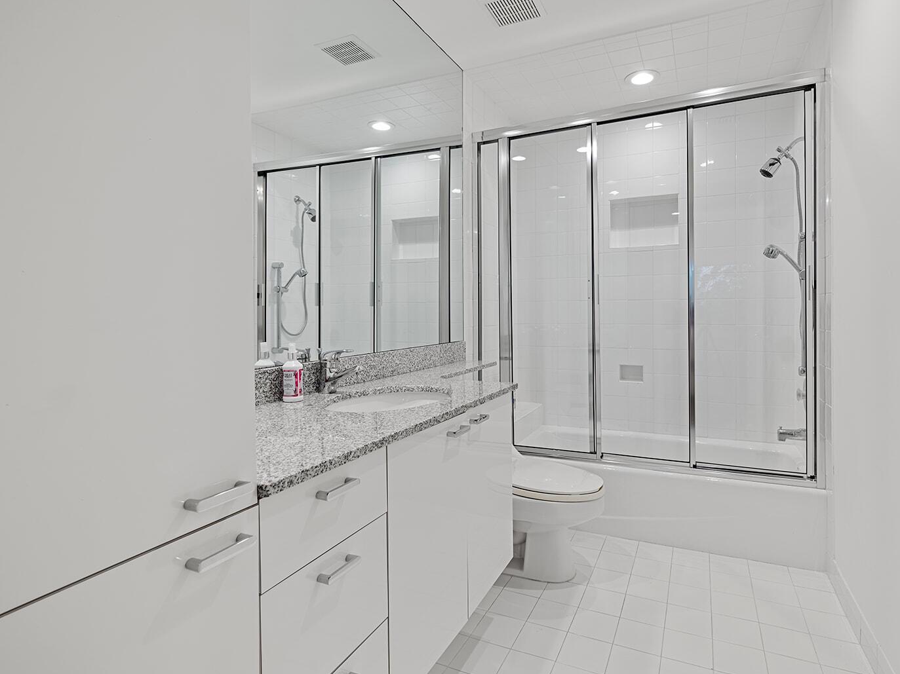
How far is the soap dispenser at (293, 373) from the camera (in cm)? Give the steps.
Edge pixels: (292, 344), (292, 402)
True size ≈ 18.7 cm
Size in the image = 402 − 344 = 58 px
Focal length ≈ 440 px
Distance from the camera = focal length × true size / size in the image = 440 × 18.7 / 58 = 141.9 cm
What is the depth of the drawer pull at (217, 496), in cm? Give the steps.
Edge pixels: (183, 509), (252, 484)
True size ≈ 10.5 cm
Size in the image = √((252 − 183)² + (509 − 484)²) = 73 px
Distance from the camera = focal length × true size / size in the image = 440 × 10.5 / 73 = 63.3 cm
